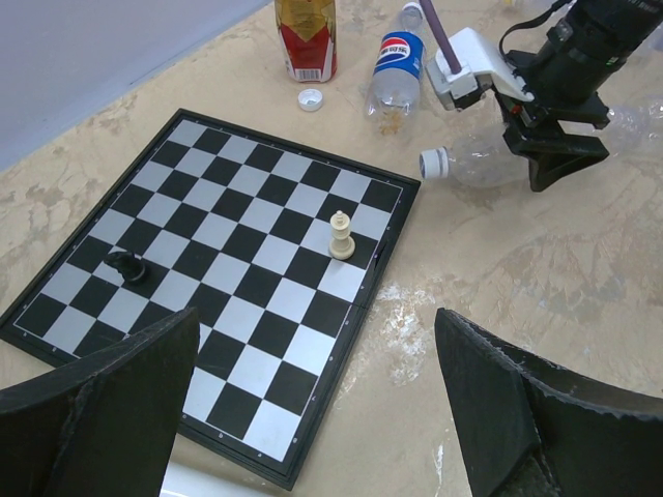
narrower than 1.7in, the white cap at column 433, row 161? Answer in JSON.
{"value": true}
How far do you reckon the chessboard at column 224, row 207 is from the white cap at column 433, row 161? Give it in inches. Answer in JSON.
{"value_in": 8.7}
